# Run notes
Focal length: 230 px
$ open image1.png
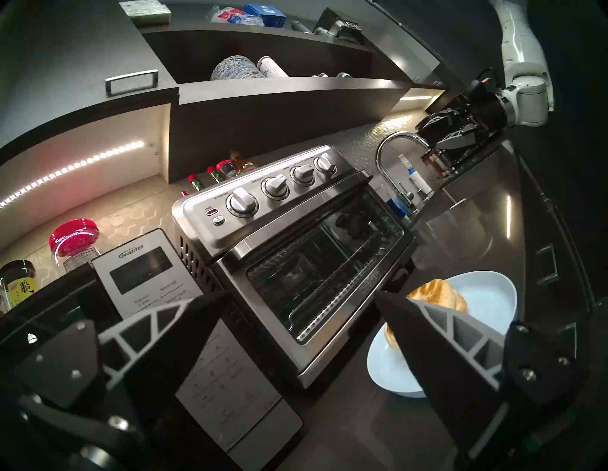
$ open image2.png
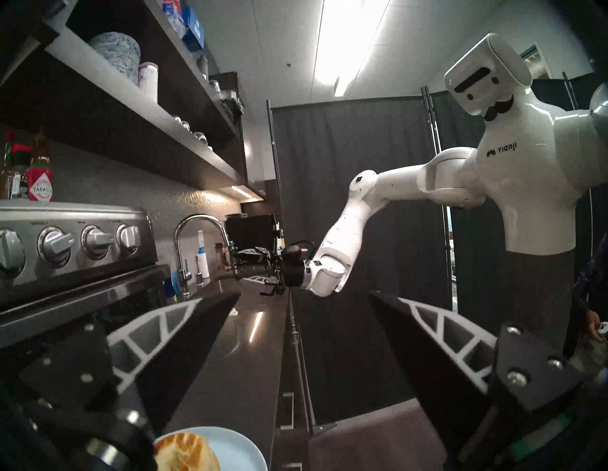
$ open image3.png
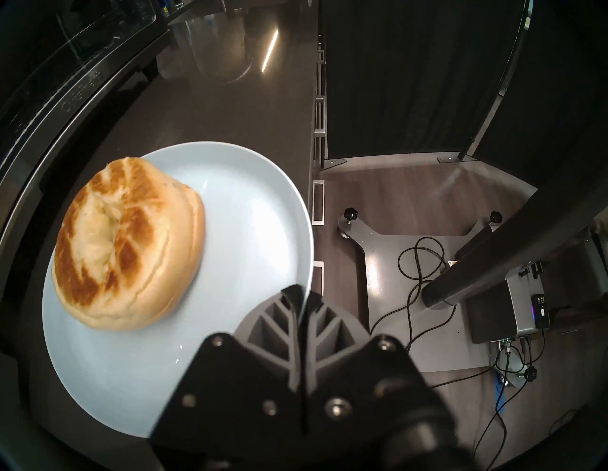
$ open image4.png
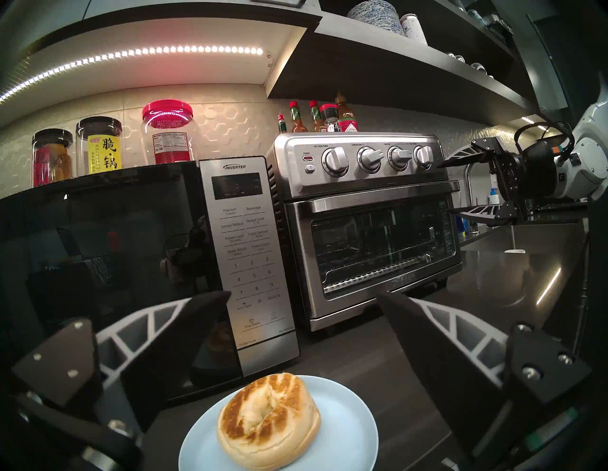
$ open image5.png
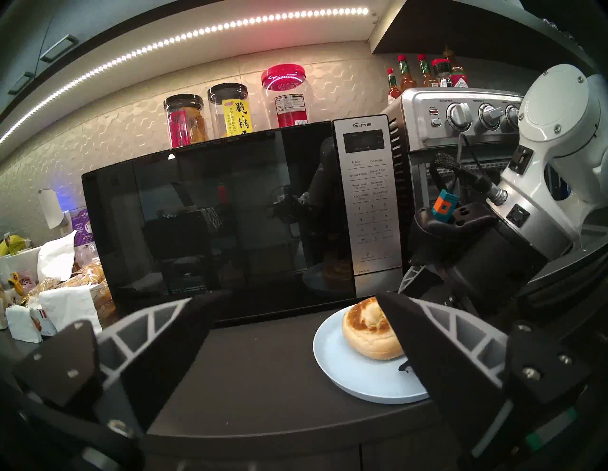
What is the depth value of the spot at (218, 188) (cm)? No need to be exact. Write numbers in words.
Thirty-four centimetres
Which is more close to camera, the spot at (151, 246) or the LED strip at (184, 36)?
The spot at (151, 246)
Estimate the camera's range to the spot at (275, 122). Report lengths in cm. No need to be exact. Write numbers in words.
Fifty-seven centimetres
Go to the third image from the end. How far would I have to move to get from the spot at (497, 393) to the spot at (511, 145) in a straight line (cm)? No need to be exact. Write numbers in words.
One hundred twenty centimetres
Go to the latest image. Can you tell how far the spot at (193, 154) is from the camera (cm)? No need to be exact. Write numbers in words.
Thirty-three centimetres
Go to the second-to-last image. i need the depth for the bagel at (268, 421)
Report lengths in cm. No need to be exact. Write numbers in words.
Eighteen centimetres
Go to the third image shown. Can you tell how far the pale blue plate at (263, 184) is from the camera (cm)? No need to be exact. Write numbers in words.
Sixteen centimetres
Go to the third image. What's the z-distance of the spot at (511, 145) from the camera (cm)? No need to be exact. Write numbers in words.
One hundred four centimetres
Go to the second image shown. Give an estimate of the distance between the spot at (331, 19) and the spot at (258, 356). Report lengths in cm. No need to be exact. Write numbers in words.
Two hundred sixty-eight centimetres
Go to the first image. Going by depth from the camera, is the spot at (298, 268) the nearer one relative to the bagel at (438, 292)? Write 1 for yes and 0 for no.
0
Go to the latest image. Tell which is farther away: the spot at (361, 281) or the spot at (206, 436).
The spot at (361, 281)
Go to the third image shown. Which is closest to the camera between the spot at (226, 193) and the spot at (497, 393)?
The spot at (226, 193)
